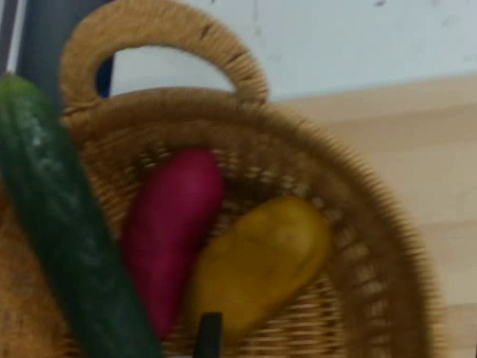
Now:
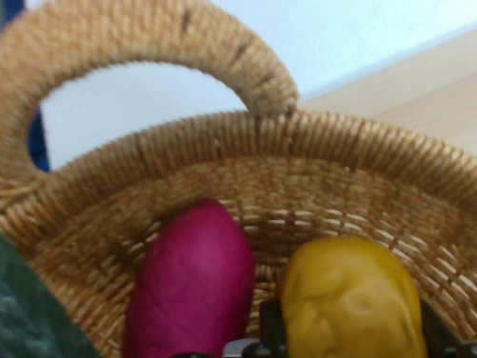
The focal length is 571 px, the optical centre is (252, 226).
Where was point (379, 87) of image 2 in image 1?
[359, 102]
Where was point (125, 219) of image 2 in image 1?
[146, 143]
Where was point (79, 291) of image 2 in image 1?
[105, 184]
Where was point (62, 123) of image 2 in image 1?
[129, 65]
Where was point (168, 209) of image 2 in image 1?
[177, 145]
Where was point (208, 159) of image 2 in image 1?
[207, 118]
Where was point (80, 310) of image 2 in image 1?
[103, 197]
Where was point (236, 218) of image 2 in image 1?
[222, 165]
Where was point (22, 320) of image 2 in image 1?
[63, 183]
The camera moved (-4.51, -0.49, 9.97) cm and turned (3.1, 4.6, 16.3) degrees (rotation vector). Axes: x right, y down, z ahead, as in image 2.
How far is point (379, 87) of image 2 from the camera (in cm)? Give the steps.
Same point in image 1: (359, 102)
Lens distortion: small
Corrected for the turn = (359, 102) rotated by (-3.1, -4.6, -16.3) degrees = (278, 117)
Disparity in x = 278 − 379 = -101 px
Pixels from centre = 278 − 252 = 26 px
Depth = (focal length × move right − pixels from centre × move ahead) ÷ disparity = (571 × (-4.51) − 26 × 9.97) ÷ (-101) = (-2575.21 − 259.22) ÷ (-101) = -2834.43 ÷ (-101) = 28.1 cm
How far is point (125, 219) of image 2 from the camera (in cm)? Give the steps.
Same point in image 1: (146, 143)
Lens distortion: small
Corrected for the turn = (146, 143) rotated by (-3.1, -4.6, -16.3) degrees = (84, 213)
Disparity in x = 84 − 125 = -41 px
Pixels from centre = 84 − 252 = -168 px
Depth = (focal length × move right − pixels from centre × move ahead) ÷ disparity = (571 × (-4.51) − (-168) × 9.97) ÷ (-41) = (-2575.21 − (-1674.96)) ÷ (-41) = -900.25 ÷ (-41) = 22.0 cm
